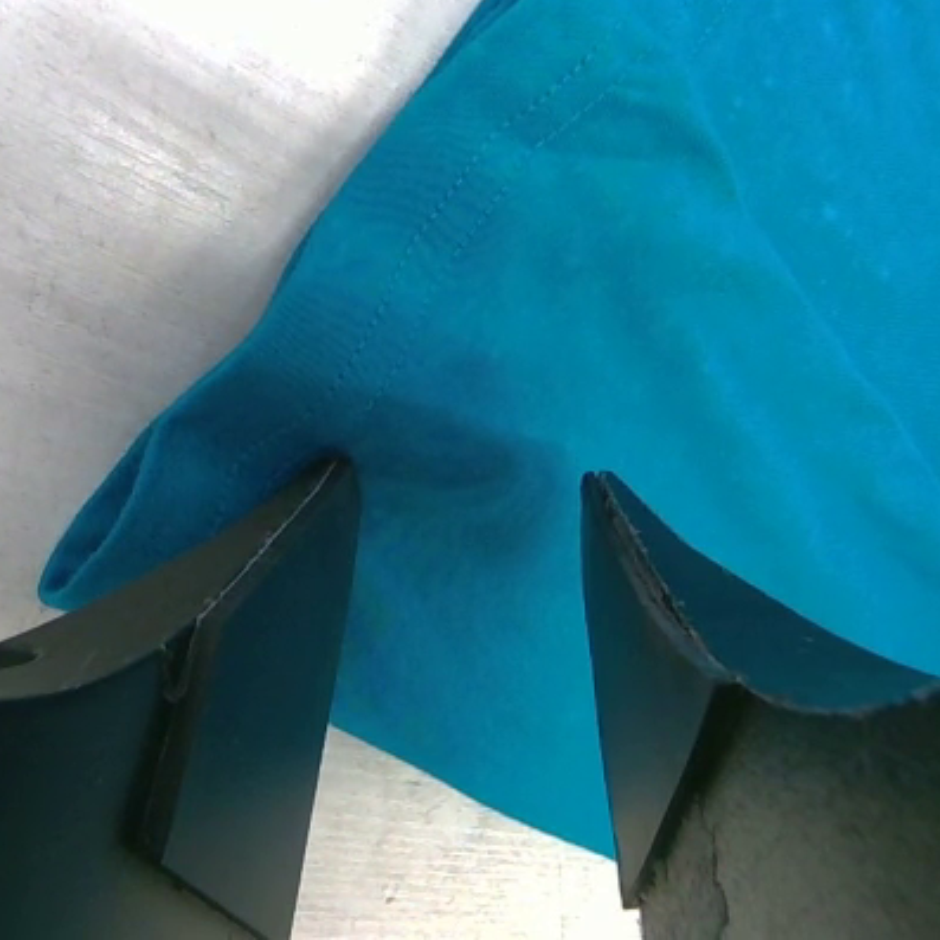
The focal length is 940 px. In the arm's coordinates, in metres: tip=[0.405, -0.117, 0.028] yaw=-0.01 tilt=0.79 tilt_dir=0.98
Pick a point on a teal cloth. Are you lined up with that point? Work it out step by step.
Teal cloth: pixel (813, 204)
Going straight down, the gripper lands at: (432, 467)
Offset right in the image ≈ 0.086 m
Offset up in the image ≈ 0.043 m
Image right, in the arm's axes = (cos(yaw), sin(yaw)) = (cos(-0.01), sin(-0.01)) = (1.000, -0.010)
Image up, in the arm's axes = (-sin(yaw), cos(yaw)) = (0.010, 1.000)
Move = offset right · image right + offset up · image up = 0.086 · (1.000, -0.010) + 0.043 · (0.010, 1.000) = (0.086, 0.042) m
Target = tip + move = (0.405, -0.117) + (0.086, 0.042) = (0.491, -0.075) m
Length of the move = √(0.086² + 0.042²) = 0.096 m
Lined up (within 0.02 m)? 0.096 ≥ 0.02, so no
